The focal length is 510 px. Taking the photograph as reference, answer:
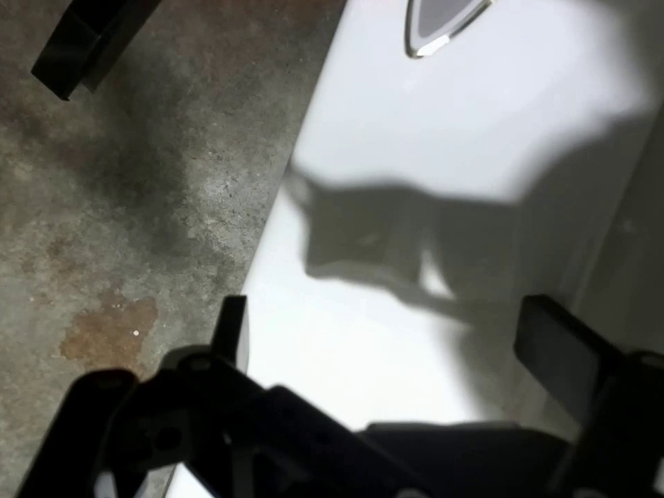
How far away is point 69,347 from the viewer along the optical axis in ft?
3.655

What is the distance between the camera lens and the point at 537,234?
6.87 inches

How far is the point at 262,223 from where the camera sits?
1058 millimetres

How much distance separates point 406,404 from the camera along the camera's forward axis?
0.642 feet

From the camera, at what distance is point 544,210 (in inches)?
6.82

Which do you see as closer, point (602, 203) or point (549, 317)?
point (549, 317)

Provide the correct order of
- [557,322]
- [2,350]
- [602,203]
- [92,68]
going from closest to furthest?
[557,322] → [602,203] → [92,68] → [2,350]

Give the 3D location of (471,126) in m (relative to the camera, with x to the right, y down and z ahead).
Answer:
(0.048, -0.043, 0.180)

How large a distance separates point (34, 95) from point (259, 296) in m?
1.051

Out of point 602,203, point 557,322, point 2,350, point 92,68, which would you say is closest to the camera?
point 557,322

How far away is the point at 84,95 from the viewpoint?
1017mm

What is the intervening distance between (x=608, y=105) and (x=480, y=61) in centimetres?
4.2

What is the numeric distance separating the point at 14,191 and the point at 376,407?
111.9 cm

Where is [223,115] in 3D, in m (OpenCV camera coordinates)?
(-0.221, -0.271, 1.020)

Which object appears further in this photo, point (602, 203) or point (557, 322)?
point (602, 203)

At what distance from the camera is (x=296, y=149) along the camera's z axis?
8.36 inches

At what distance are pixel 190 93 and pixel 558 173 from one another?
3.156ft

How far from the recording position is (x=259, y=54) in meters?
0.998

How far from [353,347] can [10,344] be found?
3.914ft

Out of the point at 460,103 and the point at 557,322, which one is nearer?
the point at 557,322

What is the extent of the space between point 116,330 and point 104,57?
1.923ft

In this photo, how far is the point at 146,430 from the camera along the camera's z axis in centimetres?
10.7

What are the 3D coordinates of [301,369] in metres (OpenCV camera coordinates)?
(-0.013, 0.051, 0.212)
